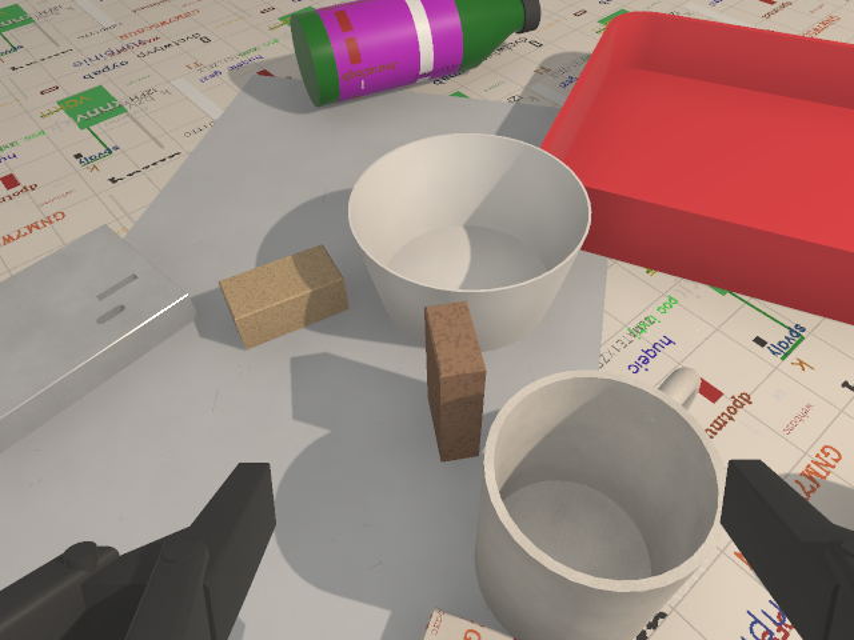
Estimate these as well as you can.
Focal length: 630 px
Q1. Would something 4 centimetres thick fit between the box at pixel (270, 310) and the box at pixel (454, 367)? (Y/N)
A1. Y

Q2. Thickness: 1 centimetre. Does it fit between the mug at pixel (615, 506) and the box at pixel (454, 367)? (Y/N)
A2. Y

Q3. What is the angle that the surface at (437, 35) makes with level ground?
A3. 66°

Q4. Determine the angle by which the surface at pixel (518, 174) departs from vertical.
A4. 11°

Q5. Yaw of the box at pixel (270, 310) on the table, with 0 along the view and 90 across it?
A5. 64°

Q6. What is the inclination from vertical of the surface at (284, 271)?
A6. 90°

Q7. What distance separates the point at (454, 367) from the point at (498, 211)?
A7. 16 centimetres

